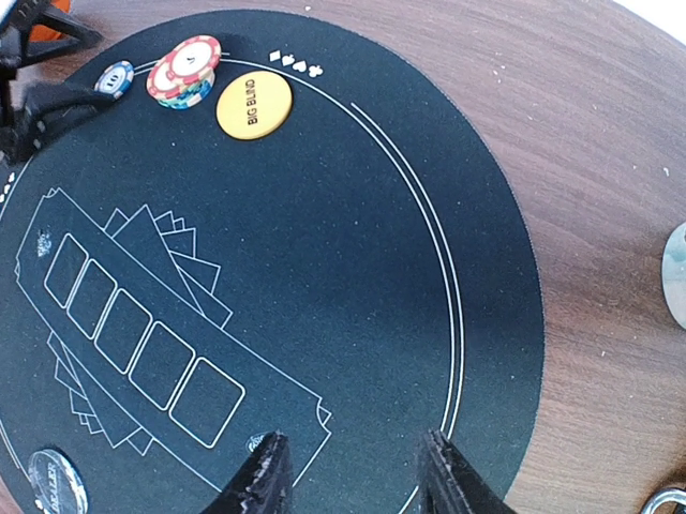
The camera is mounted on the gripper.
The white-and-blue chip at column 115, row 79 lies to the gripper's left.
The distance between the camera and the white-and-blue chip at column 115, row 79 comes out to 22.4 centimeters.
